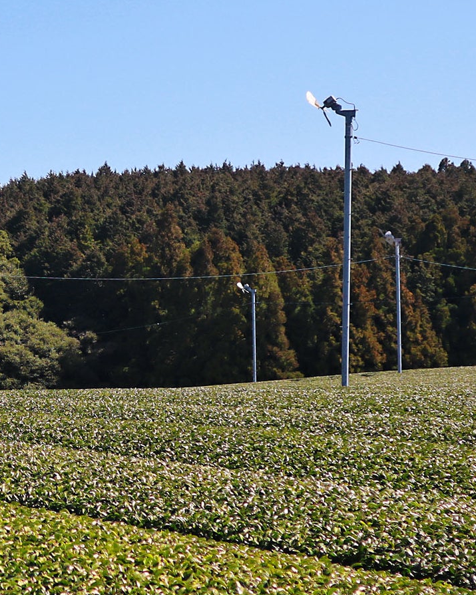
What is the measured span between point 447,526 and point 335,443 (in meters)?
5.19

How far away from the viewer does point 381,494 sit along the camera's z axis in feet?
40.7

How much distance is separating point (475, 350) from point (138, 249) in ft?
74.9

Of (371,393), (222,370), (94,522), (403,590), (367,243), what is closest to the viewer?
(403,590)

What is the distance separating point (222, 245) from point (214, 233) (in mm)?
1671

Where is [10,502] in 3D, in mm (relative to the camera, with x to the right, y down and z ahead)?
(-3287, 2955, 12786)

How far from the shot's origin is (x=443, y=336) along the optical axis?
55.4 m

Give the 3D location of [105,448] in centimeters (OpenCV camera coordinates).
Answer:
(-256, 291, 1722)

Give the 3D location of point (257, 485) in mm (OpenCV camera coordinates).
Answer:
(278, 2687, 12868)

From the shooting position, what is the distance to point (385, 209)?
70443 millimetres

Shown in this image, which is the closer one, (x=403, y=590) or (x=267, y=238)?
(x=403, y=590)

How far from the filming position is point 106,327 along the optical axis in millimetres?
60447

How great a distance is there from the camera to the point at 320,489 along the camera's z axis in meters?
12.6

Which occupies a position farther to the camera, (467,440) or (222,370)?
(222,370)

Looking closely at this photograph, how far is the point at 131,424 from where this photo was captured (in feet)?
62.8

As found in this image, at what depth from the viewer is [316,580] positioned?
873cm

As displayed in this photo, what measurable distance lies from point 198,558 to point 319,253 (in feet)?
167

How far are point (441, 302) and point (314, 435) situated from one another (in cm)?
4121

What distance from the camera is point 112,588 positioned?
26.8ft

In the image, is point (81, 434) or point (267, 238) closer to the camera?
point (81, 434)

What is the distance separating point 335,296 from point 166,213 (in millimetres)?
18477

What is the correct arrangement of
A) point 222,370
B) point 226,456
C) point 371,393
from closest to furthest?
point 226,456 → point 371,393 → point 222,370

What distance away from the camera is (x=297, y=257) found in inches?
2445
